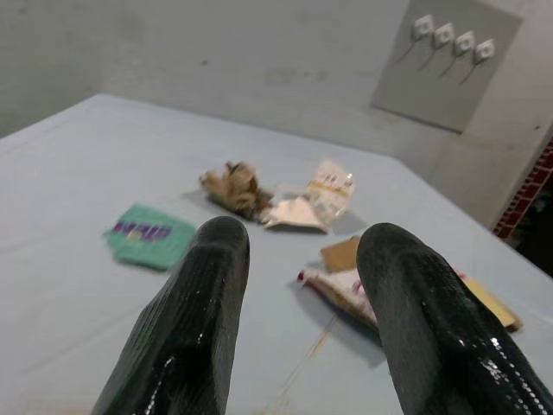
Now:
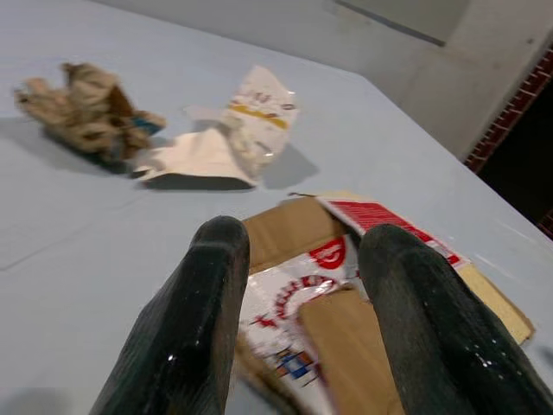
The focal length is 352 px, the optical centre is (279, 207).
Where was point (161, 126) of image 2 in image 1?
[272, 195]
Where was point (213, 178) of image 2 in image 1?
[303, 227]
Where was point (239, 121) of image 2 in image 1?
[318, 193]
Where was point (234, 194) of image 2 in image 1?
[317, 237]
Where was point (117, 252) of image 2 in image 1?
[264, 260]
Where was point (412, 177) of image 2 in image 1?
[436, 232]
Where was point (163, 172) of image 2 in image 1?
[277, 222]
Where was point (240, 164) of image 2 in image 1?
[319, 219]
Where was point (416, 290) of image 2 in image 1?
on the gripper
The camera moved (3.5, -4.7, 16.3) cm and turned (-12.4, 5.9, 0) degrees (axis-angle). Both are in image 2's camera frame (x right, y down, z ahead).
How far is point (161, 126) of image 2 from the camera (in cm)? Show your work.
Same point in image 1: (272, 195)
Lens distortion: small
Corrected for the turn = (272, 195) rotated by (12.4, -5.9, 0) degrees = (235, 116)
Parallax in x = 235 − 161 = 74 px
Pixels from centre = 235 − 279 = -44 px
Depth = (focal length × move right − pixels from centre × move ahead) / parallax = (352 × 3.5 − (-44) × 16.3) / 74 = (1232 − (-717.2)) / 74 = 1949.2 / 74 = 26.3 cm
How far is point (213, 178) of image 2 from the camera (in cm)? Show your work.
Same point in image 1: (303, 227)
Lens distortion: small
Corrected for the turn = (303, 227) rotated by (12.4, -5.9, 0) degrees = (267, 150)
Parallax in x = 267 − 213 = 54 px
Pixels from centre = 267 − 279 = -12 px
Depth = (focal length × move right − pixels from centre × move ahead) / parallax = (352 × 3.5 − (-12) × 16.3) / 54 = (1232 − (-195.6)) / 54 = 1427.6 / 54 = 26.4 cm
